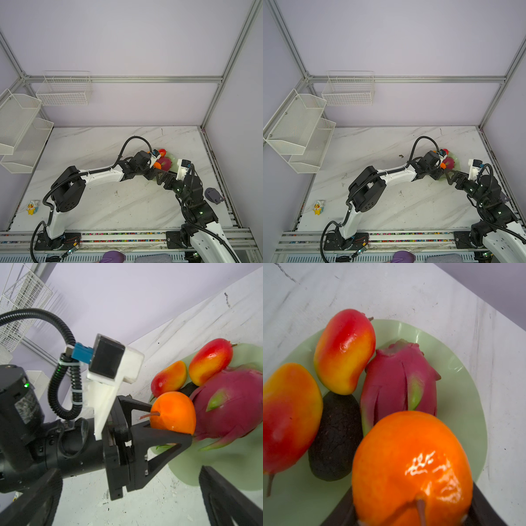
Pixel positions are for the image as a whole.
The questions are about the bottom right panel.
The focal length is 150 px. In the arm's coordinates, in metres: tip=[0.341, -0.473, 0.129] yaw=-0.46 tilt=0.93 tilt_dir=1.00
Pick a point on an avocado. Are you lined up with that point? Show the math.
Avocado: at (336, 436)
Where the gripper would land if it went straight down: (413, 477)
Offset right in the picture ≈ -0.067 m
Offset up in the picture ≈ 0.031 m
Picture right, in the arm's axes = (cos(yaw), sin(yaw)) = (cos(-0.46), sin(-0.46)) = (0.896, -0.444)
Picture up, in the arm's axes = (-sin(yaw), cos(yaw)) = (0.444, 0.896)
Move = offset right × picture right + offset up × picture up = -0.067 × (0.896, -0.444) + 0.031 × (0.444, 0.896) = (-0.046, 0.058) m
Target = tip + move = (0.341, -0.473) + (-0.046, 0.058) = (0.295, -0.415) m
Distance to move = √((-0.046)² + 0.058²) = 0.074 m
Lined up (within 0.02 m)? 0.074 ≥ 0.02, so no
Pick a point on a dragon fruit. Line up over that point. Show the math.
Dragon fruit: at (399, 381)
Where the gripper would land if it went straight down: (413, 477)
Offset right in the picture ≈ -0.012 m
Offset up in the picture ≈ 0.073 m
Picture right, in the arm's axes = (cos(yaw), sin(yaw)) = (cos(-0.46), sin(-0.46)) = (0.896, -0.444)
Picture up, in the arm's axes = (-sin(yaw), cos(yaw)) = (0.444, 0.896)
Move = offset right × picture right + offset up × picture up = -0.012 × (0.896, -0.444) + 0.073 × (0.444, 0.896) = (0.022, 0.071) m
Target = tip + move = (0.341, -0.473) + (0.022, 0.071) = (0.363, -0.402) m
Distance to move = √(0.022² + 0.071²) = 0.074 m
Already lined up (within 0.02 m)? 0.074 ≥ 0.02, so no
